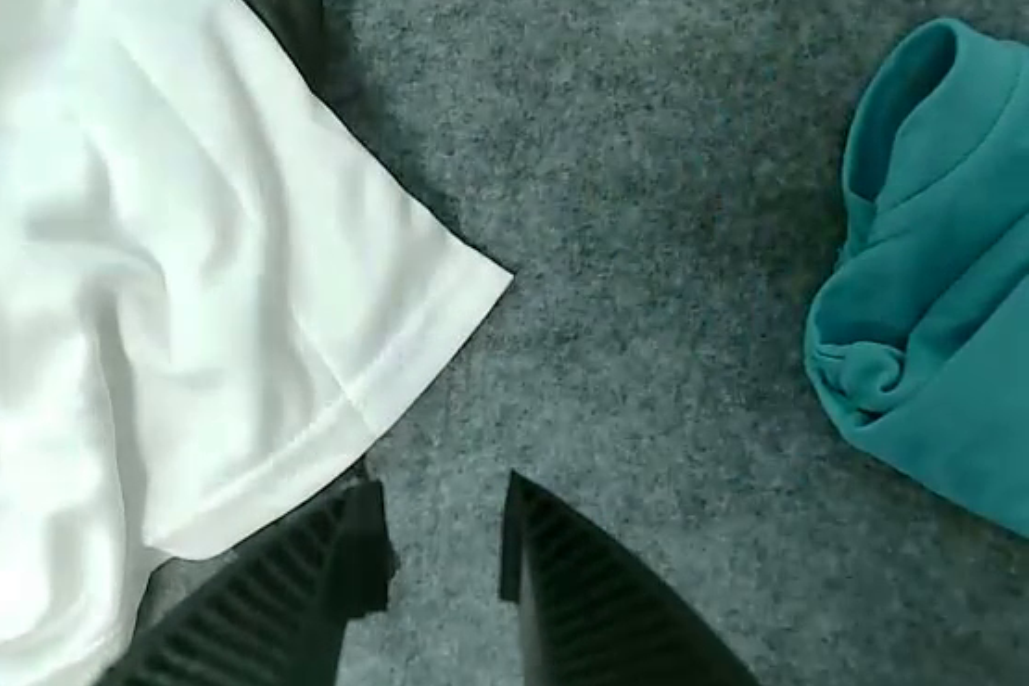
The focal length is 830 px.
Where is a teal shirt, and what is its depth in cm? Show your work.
Pixel: (920, 316)
Edges: (916, 30), (916, 479)
Size in pixels = 479 - 30 = 449 px
True size ≈ 12.0 cm
Distance from the camera = focal length · true size / size in pixels = 830 · 12.0 / 449 = 22.2 cm
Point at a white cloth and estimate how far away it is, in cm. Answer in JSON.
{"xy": [158, 299], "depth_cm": 23.6}
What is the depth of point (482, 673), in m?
0.27
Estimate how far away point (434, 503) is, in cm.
26.7
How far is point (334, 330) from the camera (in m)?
0.25
